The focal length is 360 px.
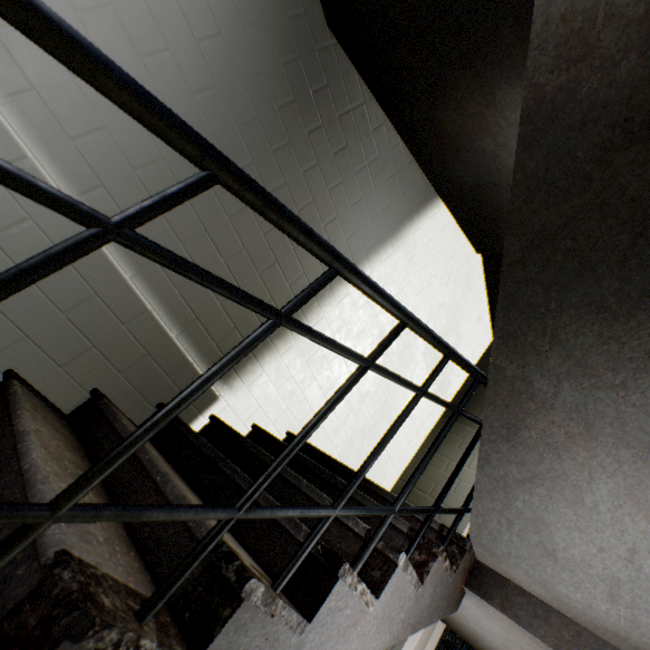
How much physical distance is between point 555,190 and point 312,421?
1169 mm

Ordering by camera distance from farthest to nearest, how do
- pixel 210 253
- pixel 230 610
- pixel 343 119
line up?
1. pixel 343 119
2. pixel 210 253
3. pixel 230 610

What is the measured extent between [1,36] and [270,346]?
1.89m

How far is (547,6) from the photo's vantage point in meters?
1.20

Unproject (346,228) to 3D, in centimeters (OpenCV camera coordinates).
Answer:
(18, -77, 288)

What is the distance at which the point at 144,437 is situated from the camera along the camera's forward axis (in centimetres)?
62

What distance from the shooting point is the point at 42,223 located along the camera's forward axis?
1634mm

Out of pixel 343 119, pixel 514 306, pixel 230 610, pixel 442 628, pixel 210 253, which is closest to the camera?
pixel 230 610

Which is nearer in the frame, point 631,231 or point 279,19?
point 631,231

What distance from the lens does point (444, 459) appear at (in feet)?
13.3

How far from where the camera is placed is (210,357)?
227 cm

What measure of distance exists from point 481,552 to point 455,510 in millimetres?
349

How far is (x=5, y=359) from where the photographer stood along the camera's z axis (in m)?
1.62

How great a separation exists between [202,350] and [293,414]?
0.96m

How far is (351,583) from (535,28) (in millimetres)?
1930

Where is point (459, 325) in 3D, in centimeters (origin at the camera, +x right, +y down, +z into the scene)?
(173, 0, 451)

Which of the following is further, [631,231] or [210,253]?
[210,253]

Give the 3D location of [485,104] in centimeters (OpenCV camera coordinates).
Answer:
(113, -154, 251)

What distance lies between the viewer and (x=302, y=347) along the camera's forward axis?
2.77m

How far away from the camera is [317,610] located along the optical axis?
973 millimetres

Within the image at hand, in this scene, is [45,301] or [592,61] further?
[45,301]

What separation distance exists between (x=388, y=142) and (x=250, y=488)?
3.04 m

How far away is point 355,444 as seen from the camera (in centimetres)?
343
